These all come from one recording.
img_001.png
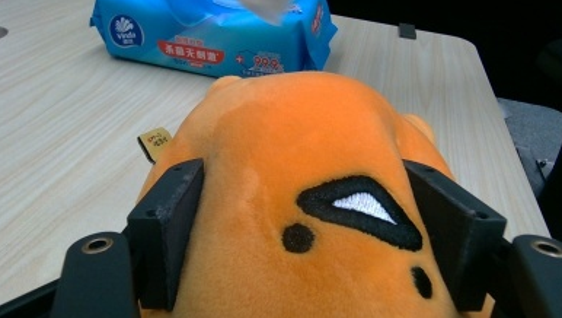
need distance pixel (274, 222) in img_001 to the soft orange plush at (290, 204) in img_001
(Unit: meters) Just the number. 0.006
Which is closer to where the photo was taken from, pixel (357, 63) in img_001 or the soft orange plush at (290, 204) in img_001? soft orange plush at (290, 204) in img_001
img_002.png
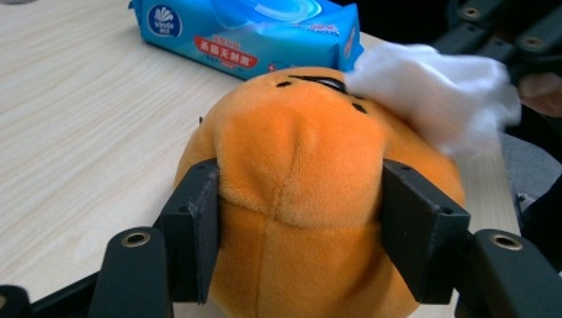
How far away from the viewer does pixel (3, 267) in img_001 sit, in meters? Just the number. 0.143
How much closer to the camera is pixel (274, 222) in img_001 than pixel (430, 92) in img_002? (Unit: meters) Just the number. 0.033
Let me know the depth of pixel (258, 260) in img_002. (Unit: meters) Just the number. 0.086
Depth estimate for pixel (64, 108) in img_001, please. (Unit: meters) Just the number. 0.236
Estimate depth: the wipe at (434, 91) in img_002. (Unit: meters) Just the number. 0.105
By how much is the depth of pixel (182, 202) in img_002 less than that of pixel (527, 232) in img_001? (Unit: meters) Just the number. 0.118
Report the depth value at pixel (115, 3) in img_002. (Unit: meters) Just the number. 0.347
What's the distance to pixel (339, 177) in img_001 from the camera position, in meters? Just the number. 0.078
